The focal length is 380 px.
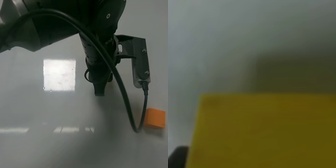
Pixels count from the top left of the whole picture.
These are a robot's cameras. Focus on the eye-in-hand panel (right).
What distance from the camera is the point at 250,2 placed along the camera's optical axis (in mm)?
125

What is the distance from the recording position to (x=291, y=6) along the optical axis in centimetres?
12.5

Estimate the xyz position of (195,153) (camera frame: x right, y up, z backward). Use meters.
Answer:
(-0.011, -0.014, -0.080)

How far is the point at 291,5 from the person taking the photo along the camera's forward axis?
12.5 centimetres

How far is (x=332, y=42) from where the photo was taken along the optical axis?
0.128m

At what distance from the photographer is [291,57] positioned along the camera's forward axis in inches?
5.05

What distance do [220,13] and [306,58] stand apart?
0.032m

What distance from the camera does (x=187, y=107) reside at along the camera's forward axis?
0.429 ft

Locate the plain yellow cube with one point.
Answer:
[297,165]

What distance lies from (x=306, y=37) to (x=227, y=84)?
31 millimetres

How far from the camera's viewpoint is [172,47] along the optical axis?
127 millimetres

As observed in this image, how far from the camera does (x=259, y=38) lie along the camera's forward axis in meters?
0.127

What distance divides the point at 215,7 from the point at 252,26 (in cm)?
1.4

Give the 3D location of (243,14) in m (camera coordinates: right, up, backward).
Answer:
(-0.003, 0.023, -0.125)

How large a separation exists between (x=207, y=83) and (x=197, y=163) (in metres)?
0.054
